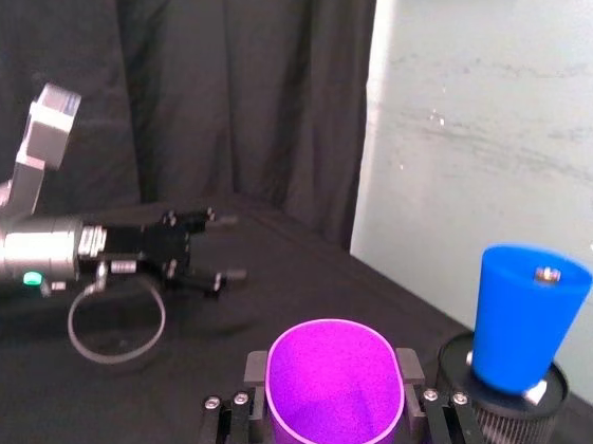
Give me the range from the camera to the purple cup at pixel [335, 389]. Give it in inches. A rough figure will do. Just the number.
7
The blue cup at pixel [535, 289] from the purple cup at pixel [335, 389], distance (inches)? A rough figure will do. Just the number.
5
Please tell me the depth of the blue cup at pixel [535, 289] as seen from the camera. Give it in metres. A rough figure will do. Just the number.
0.22
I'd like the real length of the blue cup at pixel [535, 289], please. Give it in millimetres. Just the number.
95
